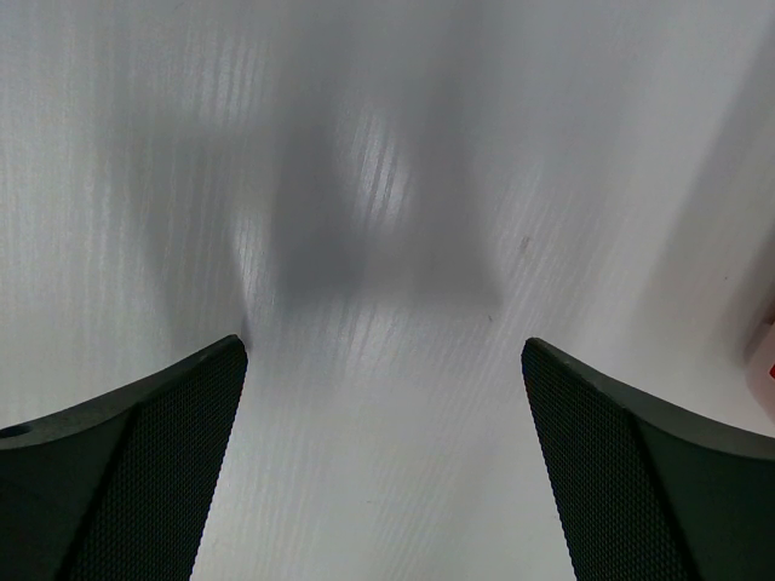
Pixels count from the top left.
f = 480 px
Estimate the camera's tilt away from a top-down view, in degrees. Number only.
28
